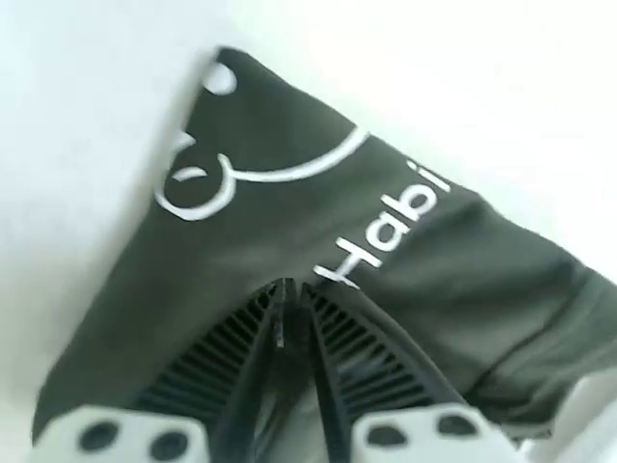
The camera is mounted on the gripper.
- How far from the camera would you say the spot at [508, 409] is? Use a full sentence.
- The z-distance from the camera to the spot at [508, 409] is 16.5 cm.
- What distance separates the spot at [340, 225] from the camera? Use a full sentence.
- The distance between the lens and the spot at [340, 225] is 15.4 cm.
- i need the depth for the black shirt @ [223, 223]
Use a full sentence.
- From the lens, the black shirt @ [223, 223] is about 15.1 cm away.
- Give an estimate of the distance between the spot at [508, 409] and the black shirt @ [223, 223]. Use a full sentence.
- The distance separating the spot at [508, 409] and the black shirt @ [223, 223] is roughly 12.7 cm.
- What depth does the camera see the spot at [211, 212] at? Use a full sentence.
- The camera is separated from the spot at [211, 212] by 15.0 cm.
- Tell me the distance from the viewpoint to the spot at [404, 360]. Use a full sentence.
- Seen from the camera, the spot at [404, 360] lies at a depth of 9.4 cm.
- Report the depth value at the spot at [33, 94]. Use a full sentence.
- The spot at [33, 94] lies at roughly 15.8 cm from the camera.
